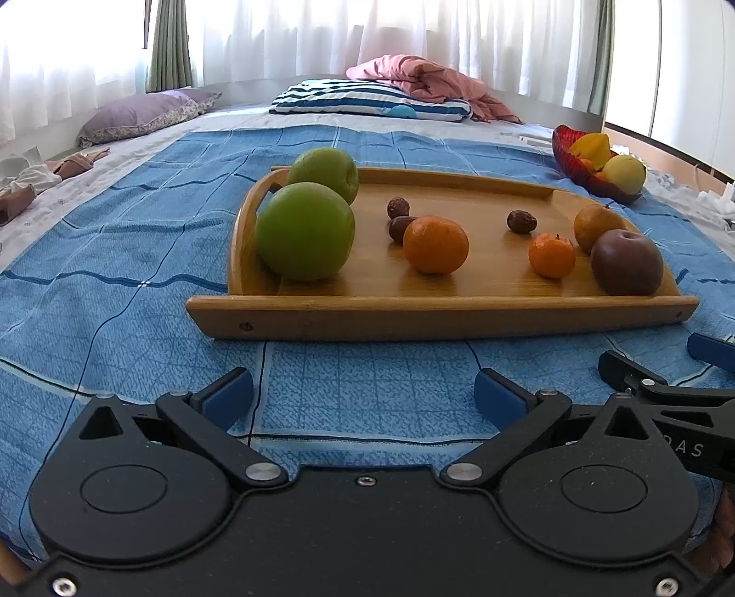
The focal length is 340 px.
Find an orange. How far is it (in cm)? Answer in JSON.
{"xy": [435, 243], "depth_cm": 20.4}
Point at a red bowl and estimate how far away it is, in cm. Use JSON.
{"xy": [565, 135], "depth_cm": 55.9}
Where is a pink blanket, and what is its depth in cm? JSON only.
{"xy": [425, 79], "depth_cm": 101.4}
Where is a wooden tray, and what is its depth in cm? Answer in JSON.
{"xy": [376, 299], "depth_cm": 16.8}
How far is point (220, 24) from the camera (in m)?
1.195
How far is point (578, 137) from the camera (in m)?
0.572
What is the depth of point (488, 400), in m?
0.126
